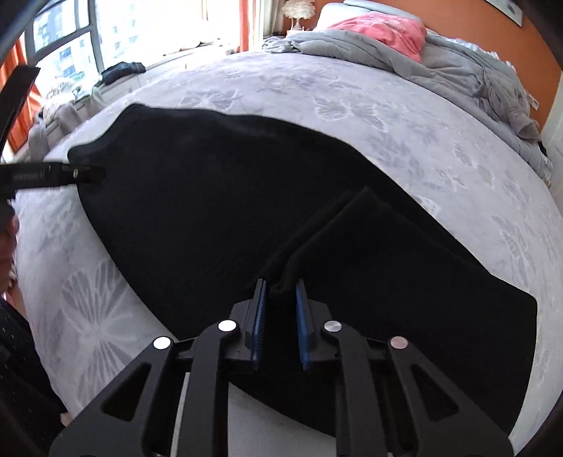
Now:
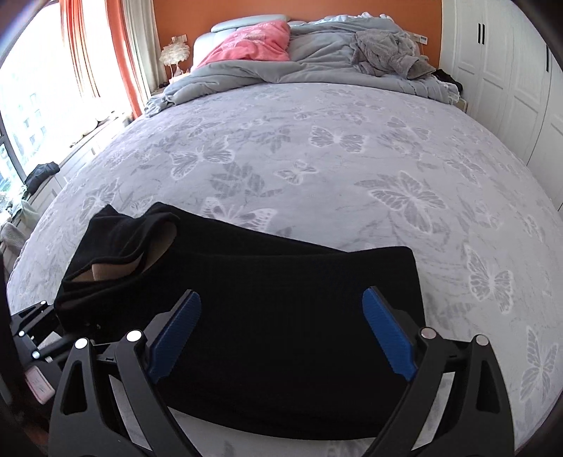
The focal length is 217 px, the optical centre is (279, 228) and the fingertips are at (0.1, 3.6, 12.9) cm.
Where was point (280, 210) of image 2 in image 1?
[443, 208]
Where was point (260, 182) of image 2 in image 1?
[420, 169]
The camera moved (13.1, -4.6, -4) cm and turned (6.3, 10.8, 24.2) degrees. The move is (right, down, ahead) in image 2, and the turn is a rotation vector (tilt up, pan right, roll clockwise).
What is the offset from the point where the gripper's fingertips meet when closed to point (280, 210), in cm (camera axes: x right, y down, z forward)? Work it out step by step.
In image 1: (443, 208)
Lens distortion: too large to triangulate
Depth ≈ 28.0 cm
Right of the camera = (x - centre x) * depth / focal length = (280 - 279) * 28.0 / 217 = 0.1 cm
Down from the camera = (y - centre y) * depth / focal length = (210 - 228) * 28.0 / 217 = -2.3 cm
Offset = (right, down, depth) - fingertips = (0.1, -2.3, 28.0) - (0.1, 3.6, 12.9) = (0.0, -5.9, 15.1) cm
Between the fingers? no
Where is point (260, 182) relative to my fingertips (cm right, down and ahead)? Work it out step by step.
In image 1: (420, 169)
Lens distortion: too large to triangulate
Depth ≈ 32.4 cm
Right of the camera ≈ -3.0 cm
Down from the camera ≈ -6.9 cm
Offset = (right, down, depth) - fingertips = (-3.0, -6.9, 32.4) - (0.1, 3.6, 12.9) = (-3.1, -10.5, 19.5) cm
Between the fingers? no
